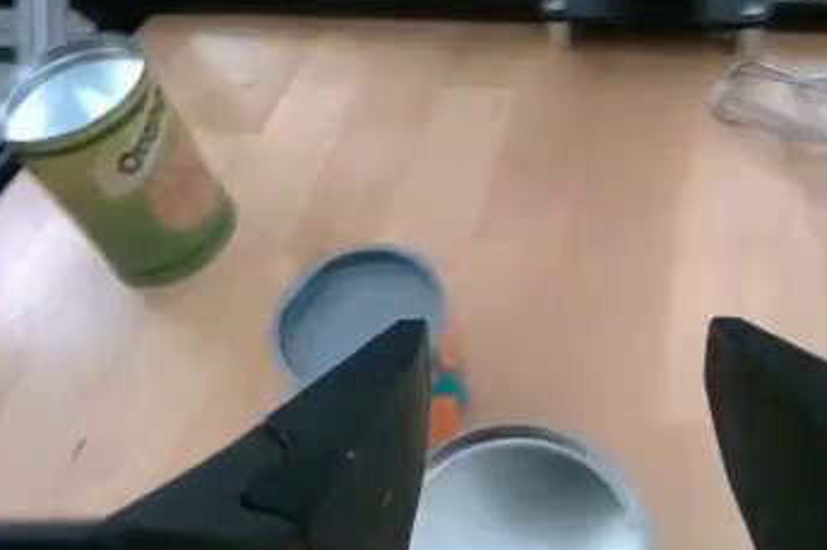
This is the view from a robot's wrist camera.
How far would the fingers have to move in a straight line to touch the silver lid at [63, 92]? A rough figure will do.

302 mm

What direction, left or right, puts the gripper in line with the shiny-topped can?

left

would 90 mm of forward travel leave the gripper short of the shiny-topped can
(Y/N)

Y

